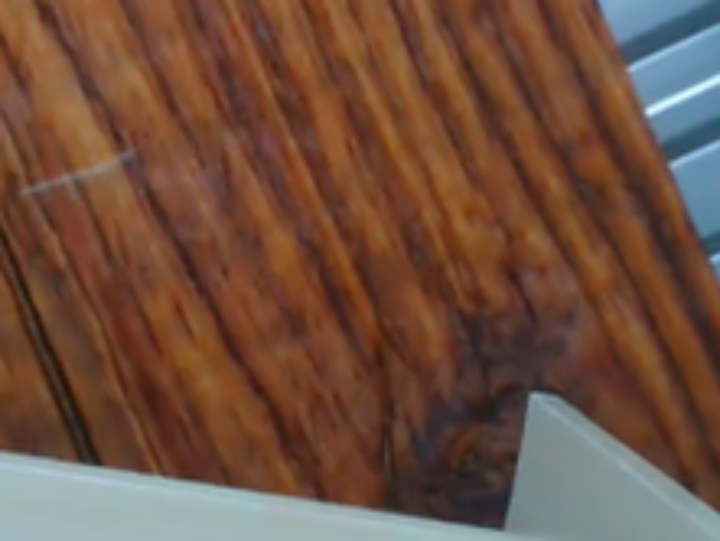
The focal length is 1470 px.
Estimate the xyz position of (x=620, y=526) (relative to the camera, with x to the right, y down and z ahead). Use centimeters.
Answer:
(7.6, 7.5, 43.0)

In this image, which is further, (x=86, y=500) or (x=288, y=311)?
(x=288, y=311)

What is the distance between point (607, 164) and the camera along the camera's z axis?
0.565m

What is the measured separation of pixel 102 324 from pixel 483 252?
14.7 centimetres

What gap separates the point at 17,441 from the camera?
1.815 feet

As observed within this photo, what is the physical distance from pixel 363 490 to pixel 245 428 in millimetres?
52

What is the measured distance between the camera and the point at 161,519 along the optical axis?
302 millimetres

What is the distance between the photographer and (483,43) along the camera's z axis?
0.557 meters

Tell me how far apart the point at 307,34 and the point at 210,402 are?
0.468ft

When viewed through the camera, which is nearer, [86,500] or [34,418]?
[86,500]

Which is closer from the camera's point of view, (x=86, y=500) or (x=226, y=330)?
(x=86, y=500)

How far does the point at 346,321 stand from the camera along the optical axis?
56.0cm

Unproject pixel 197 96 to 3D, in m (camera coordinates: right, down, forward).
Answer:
(-0.061, -0.064, 0.549)

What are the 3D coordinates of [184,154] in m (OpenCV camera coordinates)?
(-0.066, -0.043, 0.550)

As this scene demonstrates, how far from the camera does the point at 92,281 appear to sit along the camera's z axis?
55.1 cm

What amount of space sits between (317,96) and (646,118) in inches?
4.87

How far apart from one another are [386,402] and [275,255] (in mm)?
71

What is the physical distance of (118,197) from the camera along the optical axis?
549 mm

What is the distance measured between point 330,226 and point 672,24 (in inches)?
5.80

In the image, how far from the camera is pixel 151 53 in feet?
1.793

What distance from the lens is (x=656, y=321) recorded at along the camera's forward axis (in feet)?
1.873
